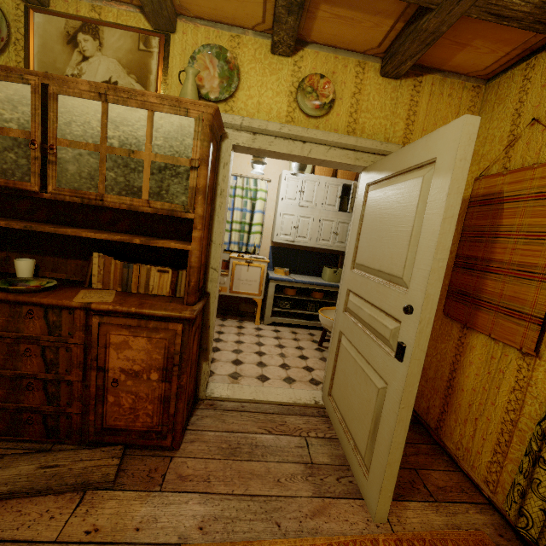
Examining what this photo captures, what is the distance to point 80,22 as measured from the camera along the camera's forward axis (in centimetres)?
188

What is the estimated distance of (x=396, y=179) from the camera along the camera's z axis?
1.73 meters

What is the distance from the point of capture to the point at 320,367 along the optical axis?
327 centimetres

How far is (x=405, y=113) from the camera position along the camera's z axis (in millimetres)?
2168

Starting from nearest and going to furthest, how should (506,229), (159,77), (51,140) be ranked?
1. (51,140)
2. (506,229)
3. (159,77)

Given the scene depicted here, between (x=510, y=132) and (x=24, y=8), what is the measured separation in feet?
11.3

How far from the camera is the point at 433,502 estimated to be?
170cm

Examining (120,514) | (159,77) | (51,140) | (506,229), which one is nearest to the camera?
(120,514)

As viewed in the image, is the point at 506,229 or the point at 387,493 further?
the point at 506,229

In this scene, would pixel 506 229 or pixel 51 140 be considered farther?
pixel 506 229

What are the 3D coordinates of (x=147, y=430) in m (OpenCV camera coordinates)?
(-0.82, 1.03, 1.78)

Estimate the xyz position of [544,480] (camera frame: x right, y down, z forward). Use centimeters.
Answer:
(135, 104, 136)

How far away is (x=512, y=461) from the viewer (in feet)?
5.38

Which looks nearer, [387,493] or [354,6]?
[387,493]

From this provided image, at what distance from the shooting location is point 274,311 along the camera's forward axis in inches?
189

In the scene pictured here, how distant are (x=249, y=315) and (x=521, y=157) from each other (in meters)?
3.97

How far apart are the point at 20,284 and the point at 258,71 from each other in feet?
7.19

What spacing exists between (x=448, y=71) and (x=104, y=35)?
8.39 ft

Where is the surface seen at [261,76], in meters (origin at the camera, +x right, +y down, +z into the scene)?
(-0.09, -1.47, 2.04)

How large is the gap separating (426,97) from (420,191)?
1279mm

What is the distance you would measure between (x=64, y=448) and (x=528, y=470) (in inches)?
105

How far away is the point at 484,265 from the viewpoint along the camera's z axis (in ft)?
6.44

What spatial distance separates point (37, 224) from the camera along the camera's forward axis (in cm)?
173
